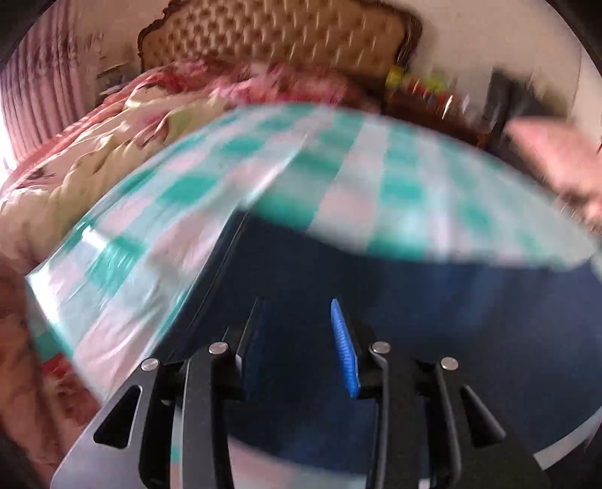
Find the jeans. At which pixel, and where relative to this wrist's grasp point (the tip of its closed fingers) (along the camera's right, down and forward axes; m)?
(432,320), offset (0.098, 0.018, 0.017)

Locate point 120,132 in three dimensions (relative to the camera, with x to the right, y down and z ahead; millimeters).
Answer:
(-414, -264, 359)

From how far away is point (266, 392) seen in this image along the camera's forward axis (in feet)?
0.372

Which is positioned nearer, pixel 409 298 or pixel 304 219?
pixel 409 298

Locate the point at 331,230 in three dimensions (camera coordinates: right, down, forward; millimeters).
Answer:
(28, -17, 215)

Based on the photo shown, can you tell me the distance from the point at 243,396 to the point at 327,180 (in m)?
0.247

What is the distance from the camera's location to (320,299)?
152 millimetres

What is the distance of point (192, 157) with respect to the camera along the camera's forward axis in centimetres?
29.0

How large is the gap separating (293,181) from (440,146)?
368 millimetres

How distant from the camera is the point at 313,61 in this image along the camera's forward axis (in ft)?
3.408

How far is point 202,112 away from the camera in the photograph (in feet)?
1.456

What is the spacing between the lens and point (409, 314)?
0.152 metres

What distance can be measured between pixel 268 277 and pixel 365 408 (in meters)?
0.104

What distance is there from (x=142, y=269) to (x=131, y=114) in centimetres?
54.0

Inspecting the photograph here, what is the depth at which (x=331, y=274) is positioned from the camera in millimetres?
164

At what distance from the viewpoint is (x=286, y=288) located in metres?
0.151

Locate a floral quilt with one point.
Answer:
(94, 150)

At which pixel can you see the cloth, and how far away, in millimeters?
(338, 176), 276 millimeters

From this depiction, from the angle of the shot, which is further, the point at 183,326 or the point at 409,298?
the point at 409,298

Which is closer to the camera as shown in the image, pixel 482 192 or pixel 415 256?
pixel 415 256
